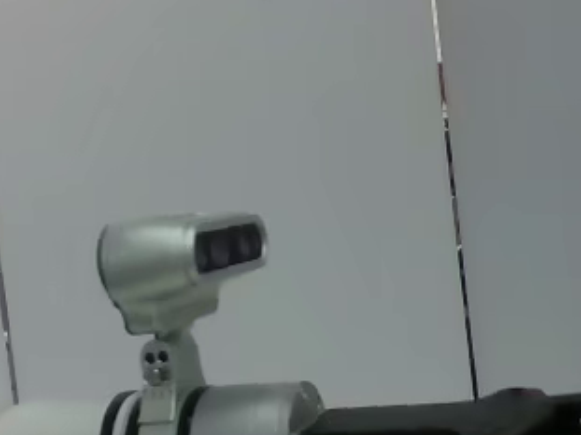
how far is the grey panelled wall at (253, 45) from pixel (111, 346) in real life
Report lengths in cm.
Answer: 28.2 centimetres.
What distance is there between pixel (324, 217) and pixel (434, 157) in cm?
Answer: 12.1 centimetres.
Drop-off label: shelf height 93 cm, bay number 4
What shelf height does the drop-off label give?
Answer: The label gives a shelf height of 93 cm.
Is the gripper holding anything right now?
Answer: No gripper fingers can be seen in this view, and nothing appears to be held.
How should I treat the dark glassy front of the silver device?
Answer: Avoid touching or scratching it
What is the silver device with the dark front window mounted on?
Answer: A pale, rounded tube
